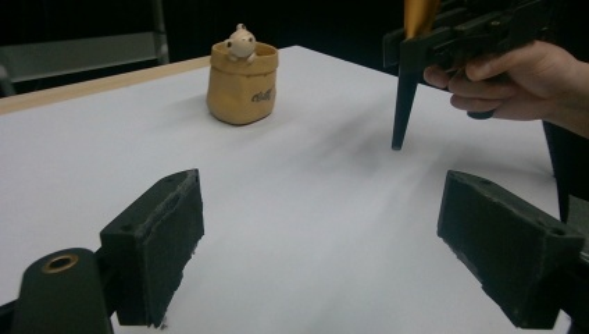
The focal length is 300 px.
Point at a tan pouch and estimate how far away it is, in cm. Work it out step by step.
Position in the image: (243, 86)
Opposite edges: (239, 125), (246, 29)
Apparent size = sqrt((246 - 239)^2 + (125 - 29)^2) = 96 px
True size ≈ 10.1 cm
Depth = focal length * true size / apparent size = 300 * 10.1 / 96 = 31.6 cm
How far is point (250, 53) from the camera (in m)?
0.307
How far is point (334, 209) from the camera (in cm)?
25.8
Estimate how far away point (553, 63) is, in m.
0.245
